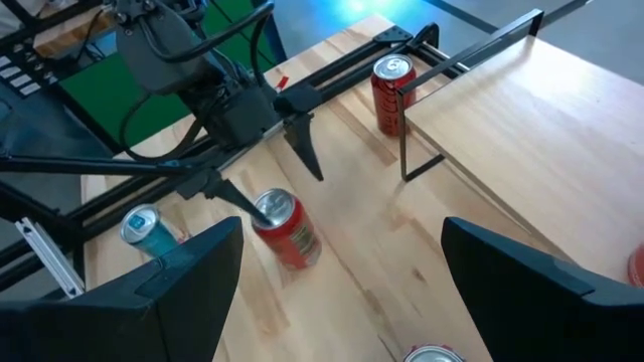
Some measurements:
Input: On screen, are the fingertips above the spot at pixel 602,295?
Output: yes
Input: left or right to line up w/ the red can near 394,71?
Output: right
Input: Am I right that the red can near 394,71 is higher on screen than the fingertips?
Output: yes
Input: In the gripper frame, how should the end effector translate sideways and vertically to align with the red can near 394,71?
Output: right by 9.2 centimetres, up by 3.5 centimetres
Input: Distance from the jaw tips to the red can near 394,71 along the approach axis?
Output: about 39.2 centimetres
